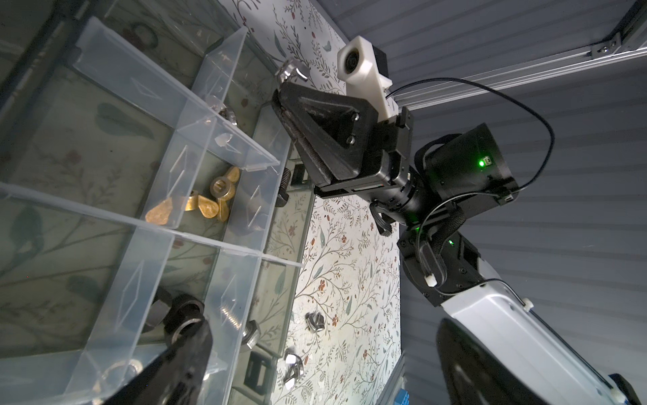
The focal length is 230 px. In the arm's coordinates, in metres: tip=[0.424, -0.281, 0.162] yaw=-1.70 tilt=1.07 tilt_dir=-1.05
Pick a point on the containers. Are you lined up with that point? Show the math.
Containers: at (182, 140)
Where the gripper would land if lowered straight down: (166, 285)
Error right in the image ≈ -0.007 m, after correcting for the viewing angle (in raw pixels, the point is right of the landing spot)
Error up in the image ≈ 0.098 m
Image right, in the arm's axes = (cos(yaw), sin(yaw)) = (cos(-1.70), sin(-1.70)) = (-0.129, -0.992)
Image up, in the arm's axes = (-sin(yaw), cos(yaw)) = (0.992, -0.129)
Move = error right · image right + error up · image up = -0.007 · (-0.129, -0.992) + 0.098 · (0.992, -0.129) = (0.098, -0.006) m
New position = tip + move = (0.424, -0.281) + (0.098, -0.006) = (0.522, -0.287) m
Length of the move = √(0.098² + (-0.006)²) = 0.098 m
Lined up (within 0.02 m)? 0.098 ≥ 0.02, so no
